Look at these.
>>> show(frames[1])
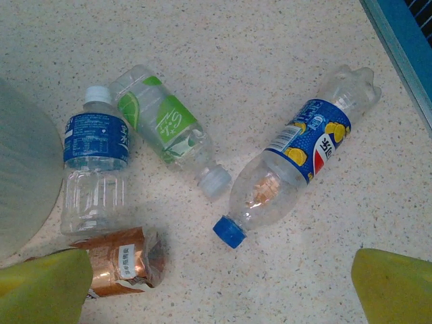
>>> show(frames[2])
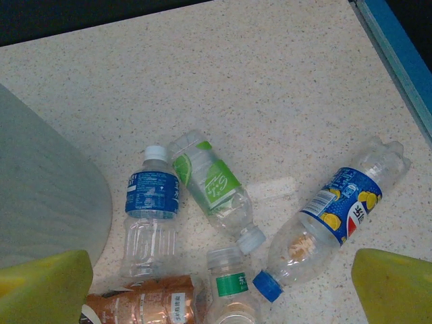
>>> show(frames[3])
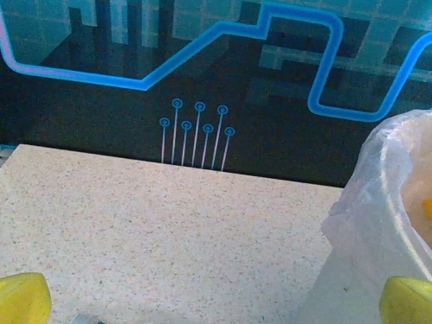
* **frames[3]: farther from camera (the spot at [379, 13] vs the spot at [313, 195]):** the spot at [313, 195]
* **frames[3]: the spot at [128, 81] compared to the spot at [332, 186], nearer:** the spot at [128, 81]
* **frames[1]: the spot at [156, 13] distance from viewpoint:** 370 millimeters
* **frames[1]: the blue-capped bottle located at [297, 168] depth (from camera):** 248 millimeters
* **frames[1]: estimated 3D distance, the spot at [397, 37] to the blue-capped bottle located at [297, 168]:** 302 millimeters
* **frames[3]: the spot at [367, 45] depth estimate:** 475 millimeters
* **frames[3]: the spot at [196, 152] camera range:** 602 millimeters
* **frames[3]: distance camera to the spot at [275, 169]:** 619 millimeters
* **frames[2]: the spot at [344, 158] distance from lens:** 362 millimeters
